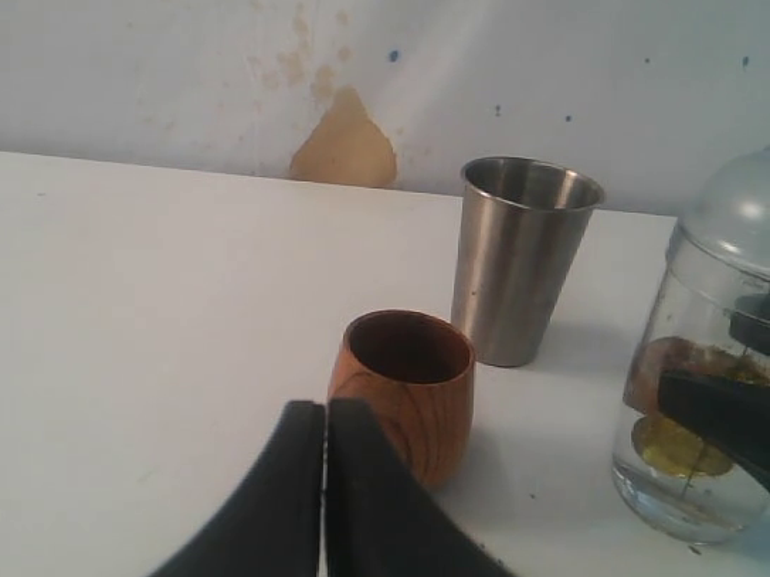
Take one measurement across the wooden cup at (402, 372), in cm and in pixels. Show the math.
True span ≈ 8.0 cm
Edges: (350, 323), (468, 434)
Span in the image = √((468 − 350)² + (434 − 323)²) = 162 px
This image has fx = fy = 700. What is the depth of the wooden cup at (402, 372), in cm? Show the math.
Distance = focal length × true span / span in the image = 700 × 8.0 / 162 = 34.6 cm
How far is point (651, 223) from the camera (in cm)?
74.0
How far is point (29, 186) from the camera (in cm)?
67.0
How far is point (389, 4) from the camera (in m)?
0.676
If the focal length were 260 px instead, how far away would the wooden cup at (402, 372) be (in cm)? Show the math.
Distance = focal length × true span / span in the image = 260 × 8.0 / 162 = 12.8 cm
